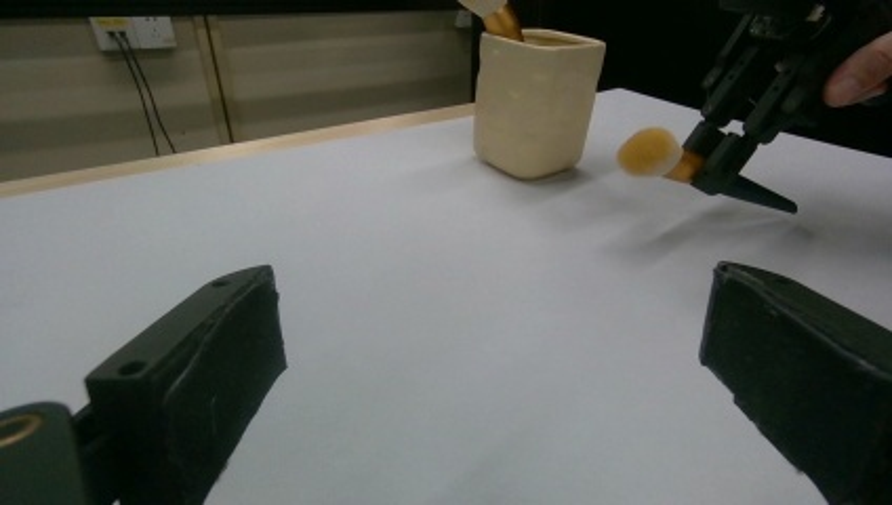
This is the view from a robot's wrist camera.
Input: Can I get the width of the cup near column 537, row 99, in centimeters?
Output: Best guess: 9.9 cm.
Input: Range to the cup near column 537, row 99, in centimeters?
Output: I'd say 35.1 cm.
